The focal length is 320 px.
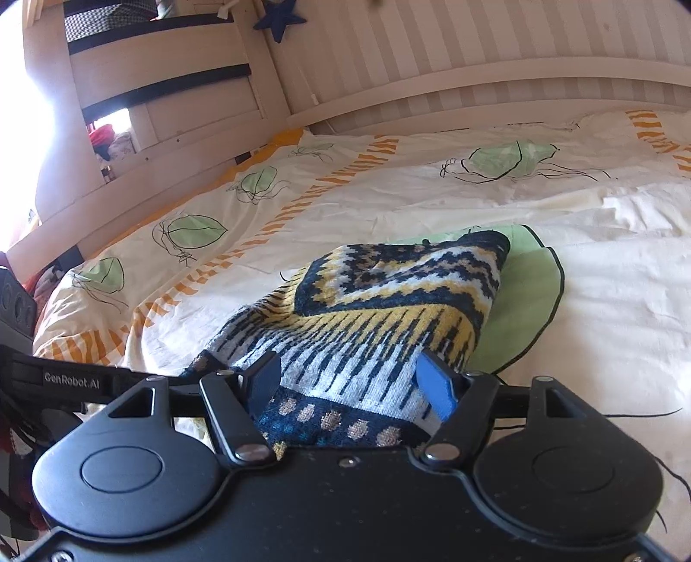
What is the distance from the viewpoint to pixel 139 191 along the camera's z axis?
30.76 inches

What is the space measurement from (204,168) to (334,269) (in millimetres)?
894

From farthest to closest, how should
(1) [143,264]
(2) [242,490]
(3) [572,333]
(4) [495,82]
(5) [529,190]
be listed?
(4) [495,82] > (1) [143,264] > (5) [529,190] > (3) [572,333] > (2) [242,490]

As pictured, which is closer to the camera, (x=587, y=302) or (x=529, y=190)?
(x=587, y=302)

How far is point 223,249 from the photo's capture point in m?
0.637

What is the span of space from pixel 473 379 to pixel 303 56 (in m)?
1.326

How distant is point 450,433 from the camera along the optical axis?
0.061 metres

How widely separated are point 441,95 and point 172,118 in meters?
0.885

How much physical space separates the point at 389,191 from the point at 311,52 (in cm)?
85.1

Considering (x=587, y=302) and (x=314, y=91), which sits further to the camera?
(x=314, y=91)

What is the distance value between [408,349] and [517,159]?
1.917 feet

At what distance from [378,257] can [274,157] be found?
2.650ft

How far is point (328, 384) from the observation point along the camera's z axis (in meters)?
0.164

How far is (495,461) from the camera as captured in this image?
5.0cm

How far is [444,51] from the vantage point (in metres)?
0.778

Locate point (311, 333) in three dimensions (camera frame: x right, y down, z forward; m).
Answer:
(-0.025, 0.032, 0.209)

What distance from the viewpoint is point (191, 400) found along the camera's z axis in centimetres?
7.9

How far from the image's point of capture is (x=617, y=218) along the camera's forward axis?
27.0 cm

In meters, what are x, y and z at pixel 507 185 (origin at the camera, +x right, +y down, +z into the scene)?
(0.252, -0.159, 0.454)

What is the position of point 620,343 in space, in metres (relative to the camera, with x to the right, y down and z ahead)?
(0.178, 0.039, 0.152)

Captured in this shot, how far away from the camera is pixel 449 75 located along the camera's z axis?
0.811 meters

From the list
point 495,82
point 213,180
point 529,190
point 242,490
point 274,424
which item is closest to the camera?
point 242,490

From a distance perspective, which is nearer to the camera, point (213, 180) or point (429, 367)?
point (429, 367)
